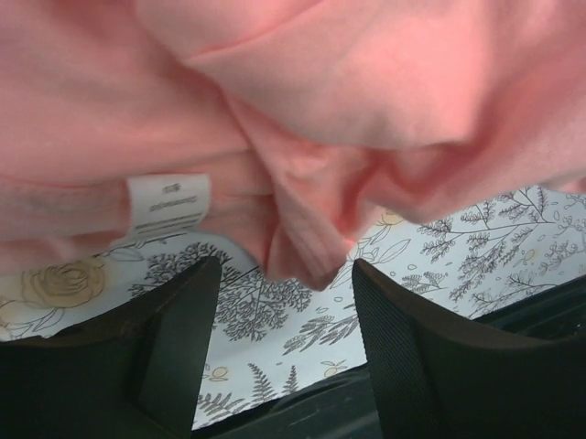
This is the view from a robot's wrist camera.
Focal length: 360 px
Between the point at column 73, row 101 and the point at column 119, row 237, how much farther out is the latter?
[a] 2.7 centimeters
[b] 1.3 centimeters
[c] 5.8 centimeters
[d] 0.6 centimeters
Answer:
[a]
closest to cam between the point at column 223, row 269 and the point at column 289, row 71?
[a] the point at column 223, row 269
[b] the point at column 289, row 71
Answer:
[b]
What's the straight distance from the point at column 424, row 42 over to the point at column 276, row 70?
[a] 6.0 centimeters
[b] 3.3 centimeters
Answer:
[b]
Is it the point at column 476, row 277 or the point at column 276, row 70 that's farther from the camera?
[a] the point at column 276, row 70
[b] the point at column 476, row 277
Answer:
[b]
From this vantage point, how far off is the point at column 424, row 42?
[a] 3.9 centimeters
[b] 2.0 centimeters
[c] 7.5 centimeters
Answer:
[c]
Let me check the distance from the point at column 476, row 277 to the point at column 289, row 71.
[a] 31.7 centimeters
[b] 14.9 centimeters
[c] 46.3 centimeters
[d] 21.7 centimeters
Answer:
[d]
